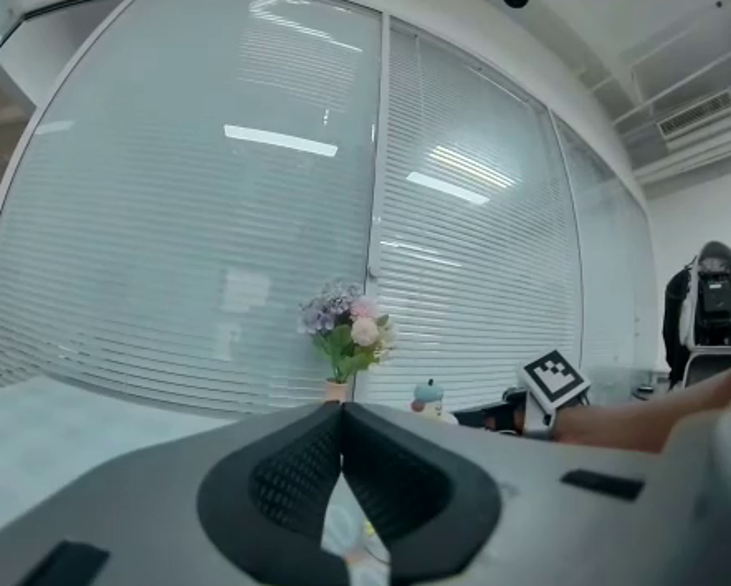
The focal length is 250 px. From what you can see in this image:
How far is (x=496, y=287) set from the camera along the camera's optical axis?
0.794 meters

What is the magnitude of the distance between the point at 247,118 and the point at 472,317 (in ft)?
2.834

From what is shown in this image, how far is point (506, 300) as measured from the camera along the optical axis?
2.651 ft

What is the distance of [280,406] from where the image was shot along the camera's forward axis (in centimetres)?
52.7

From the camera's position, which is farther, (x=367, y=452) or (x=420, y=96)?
(x=420, y=96)

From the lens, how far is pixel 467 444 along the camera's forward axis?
7.2 cm

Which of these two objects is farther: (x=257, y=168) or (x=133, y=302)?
(x=257, y=168)

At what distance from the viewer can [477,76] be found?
92.7cm

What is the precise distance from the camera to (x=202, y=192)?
488mm

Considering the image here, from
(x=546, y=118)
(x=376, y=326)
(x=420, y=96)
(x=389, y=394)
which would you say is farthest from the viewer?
(x=546, y=118)

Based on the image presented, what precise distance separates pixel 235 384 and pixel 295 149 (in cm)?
59.9

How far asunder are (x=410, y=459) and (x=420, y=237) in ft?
2.214

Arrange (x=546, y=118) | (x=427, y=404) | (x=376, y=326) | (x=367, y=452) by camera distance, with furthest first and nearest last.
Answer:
(x=546, y=118) → (x=376, y=326) → (x=427, y=404) → (x=367, y=452)

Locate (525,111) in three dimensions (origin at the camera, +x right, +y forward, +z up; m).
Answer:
(0.872, 1.032, 0.942)

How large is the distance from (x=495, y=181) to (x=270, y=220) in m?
0.817

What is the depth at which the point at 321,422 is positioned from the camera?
88 millimetres

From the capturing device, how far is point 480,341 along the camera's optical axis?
753mm

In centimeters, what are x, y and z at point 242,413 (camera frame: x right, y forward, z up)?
(-27.2, 49.5, -27.5)

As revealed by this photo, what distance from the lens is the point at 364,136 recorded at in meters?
0.652

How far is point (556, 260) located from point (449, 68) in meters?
0.967

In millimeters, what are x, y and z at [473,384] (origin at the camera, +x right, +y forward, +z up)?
(339, 735, -286)

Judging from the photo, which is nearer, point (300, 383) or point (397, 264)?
point (300, 383)

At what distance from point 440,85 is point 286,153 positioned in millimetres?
748
